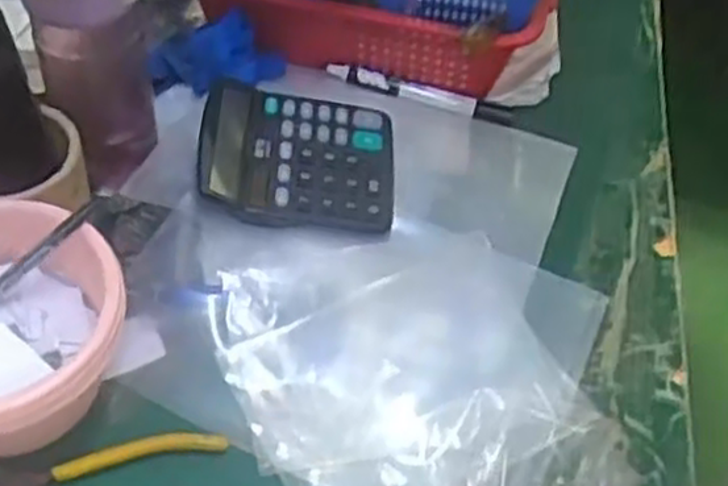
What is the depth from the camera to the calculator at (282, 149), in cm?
71.4
